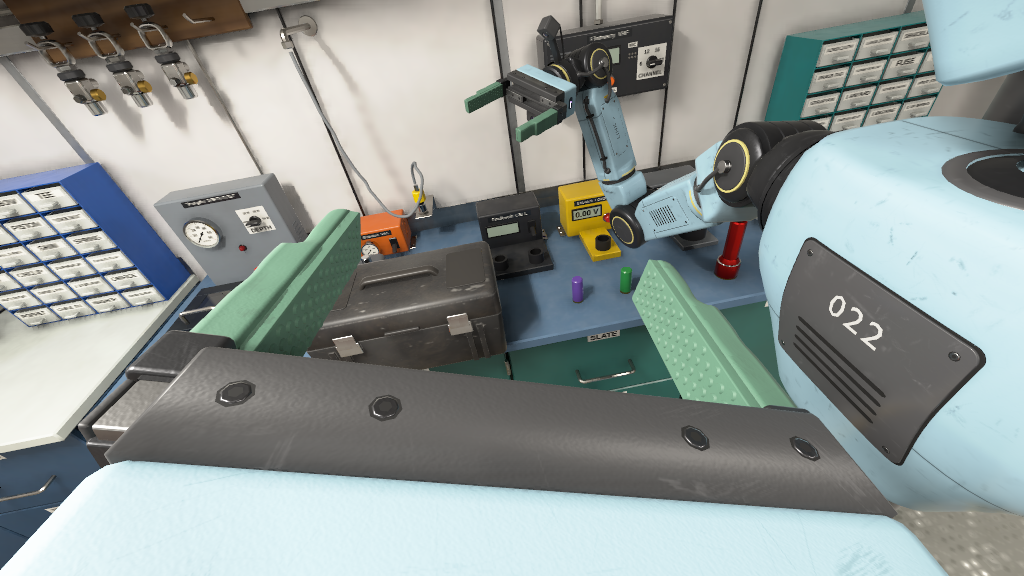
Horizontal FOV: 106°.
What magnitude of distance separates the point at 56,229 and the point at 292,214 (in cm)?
58.2

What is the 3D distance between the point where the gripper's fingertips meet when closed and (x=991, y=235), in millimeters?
279

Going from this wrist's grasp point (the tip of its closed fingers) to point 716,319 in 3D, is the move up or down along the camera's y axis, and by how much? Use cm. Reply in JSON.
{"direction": "down", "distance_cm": 2.2}

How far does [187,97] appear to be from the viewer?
0.930 metres

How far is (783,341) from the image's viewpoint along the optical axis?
1.289ft

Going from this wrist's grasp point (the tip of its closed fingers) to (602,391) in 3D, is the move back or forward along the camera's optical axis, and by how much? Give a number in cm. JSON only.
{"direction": "back", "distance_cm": 8.3}

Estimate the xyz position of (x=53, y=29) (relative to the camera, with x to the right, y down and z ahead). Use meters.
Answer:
(-1.047, -0.590, 0.882)

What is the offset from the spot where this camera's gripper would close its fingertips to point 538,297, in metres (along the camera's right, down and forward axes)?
(0.069, 0.036, 0.831)

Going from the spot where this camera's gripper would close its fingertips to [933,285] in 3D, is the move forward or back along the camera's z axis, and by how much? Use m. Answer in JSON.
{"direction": "forward", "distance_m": 0.089}

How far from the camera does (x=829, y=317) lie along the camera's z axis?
31.5 centimetres

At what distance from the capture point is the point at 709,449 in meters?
0.063

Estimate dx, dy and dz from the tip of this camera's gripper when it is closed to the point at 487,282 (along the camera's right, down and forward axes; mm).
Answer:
(-47, 1, 610)

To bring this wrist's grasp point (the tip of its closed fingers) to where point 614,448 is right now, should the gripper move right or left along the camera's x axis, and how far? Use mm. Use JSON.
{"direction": "right", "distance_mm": 18}

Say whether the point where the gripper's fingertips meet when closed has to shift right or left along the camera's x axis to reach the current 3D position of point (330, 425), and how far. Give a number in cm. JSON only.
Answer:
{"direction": "left", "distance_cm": 2.3}

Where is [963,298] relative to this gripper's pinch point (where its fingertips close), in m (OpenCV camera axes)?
(0.267, 0.018, 0.075)

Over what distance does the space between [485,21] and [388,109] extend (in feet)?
1.162

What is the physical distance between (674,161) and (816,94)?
0.429m

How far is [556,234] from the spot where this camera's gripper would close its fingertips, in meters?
1.075

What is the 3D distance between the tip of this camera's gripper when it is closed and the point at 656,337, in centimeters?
6.3

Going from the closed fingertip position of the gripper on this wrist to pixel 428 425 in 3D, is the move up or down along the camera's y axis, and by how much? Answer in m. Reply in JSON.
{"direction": "down", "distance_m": 0.032}
